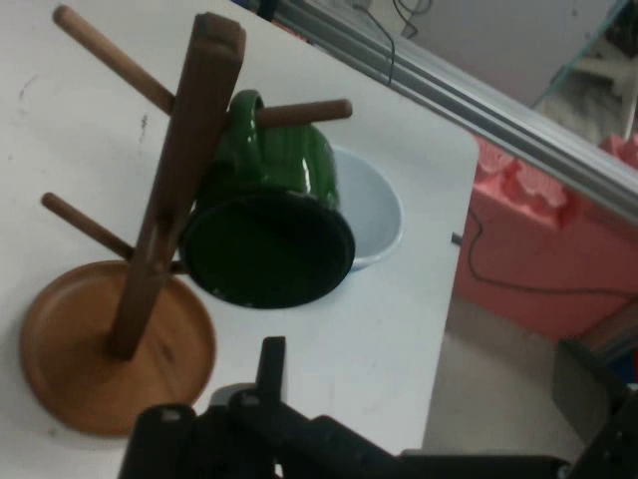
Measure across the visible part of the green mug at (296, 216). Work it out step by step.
Physical span ≈ 8.2 cm
Edge pixels: (202, 182), (352, 237)
Apparent span = √((352 − 202)² + (237 − 182)²) = 160 px
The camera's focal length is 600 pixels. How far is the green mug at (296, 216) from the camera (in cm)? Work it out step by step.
Distance from the camera = focal length × physical span ÷ apparent span = 600 × 8.2 ÷ 160 = 30.8 cm
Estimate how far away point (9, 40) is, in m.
0.639
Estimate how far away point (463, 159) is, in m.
0.815
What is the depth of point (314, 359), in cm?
55.4
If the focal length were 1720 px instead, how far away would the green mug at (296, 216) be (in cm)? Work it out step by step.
Distance from the camera = focal length × physical span ÷ apparent span = 1720 × 8.2 ÷ 160 = 88.1 cm
